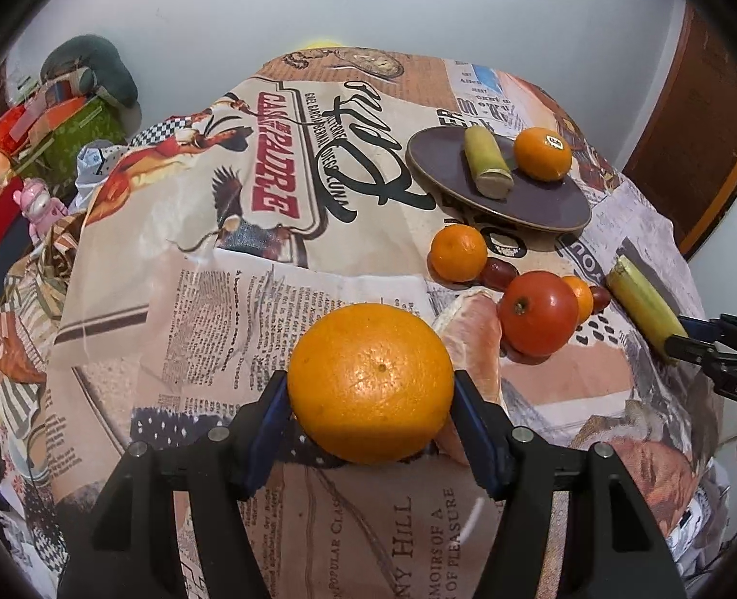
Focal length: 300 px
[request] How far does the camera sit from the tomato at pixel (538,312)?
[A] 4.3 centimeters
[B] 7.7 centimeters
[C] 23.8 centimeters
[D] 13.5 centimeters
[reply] [D] 13.5 centimeters
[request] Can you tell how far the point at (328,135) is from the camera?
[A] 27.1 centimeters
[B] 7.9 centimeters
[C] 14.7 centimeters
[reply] [A] 27.1 centimeters
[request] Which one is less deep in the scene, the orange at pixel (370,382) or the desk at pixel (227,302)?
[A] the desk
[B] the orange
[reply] [B] the orange
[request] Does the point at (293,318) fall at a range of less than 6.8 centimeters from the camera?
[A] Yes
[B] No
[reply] [B] No
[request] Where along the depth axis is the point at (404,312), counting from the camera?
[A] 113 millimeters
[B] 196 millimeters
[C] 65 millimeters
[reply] [A] 113 millimeters
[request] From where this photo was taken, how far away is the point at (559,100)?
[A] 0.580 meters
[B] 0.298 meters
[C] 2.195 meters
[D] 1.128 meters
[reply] [D] 1.128 meters
